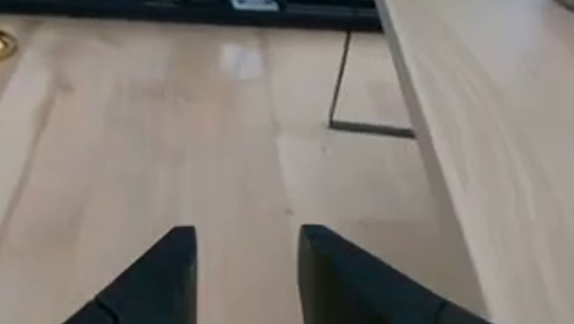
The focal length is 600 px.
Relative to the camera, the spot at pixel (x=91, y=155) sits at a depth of 44.0 cm.
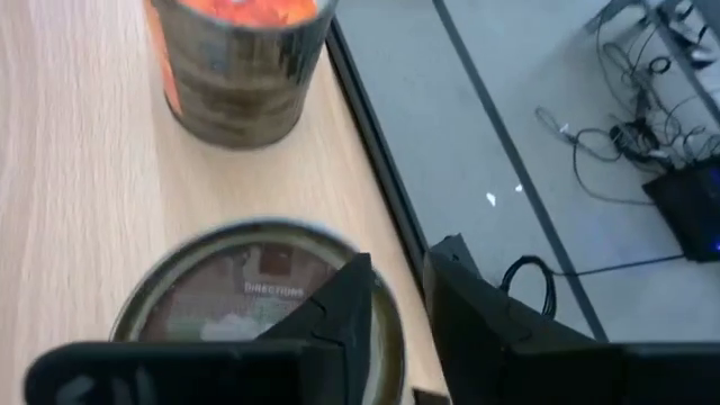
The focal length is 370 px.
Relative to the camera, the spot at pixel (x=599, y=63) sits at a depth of 218.5 cm.
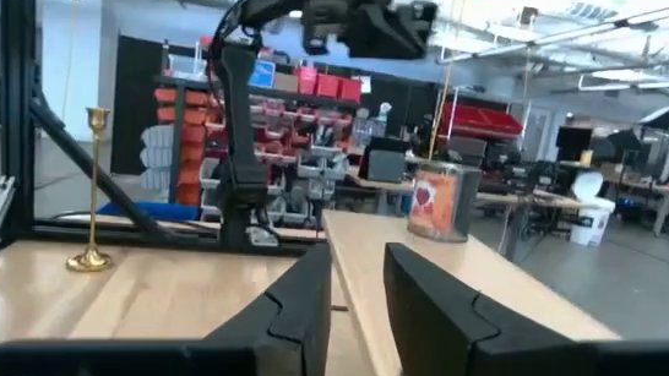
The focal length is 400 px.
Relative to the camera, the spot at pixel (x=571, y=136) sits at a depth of 425.2 cm.
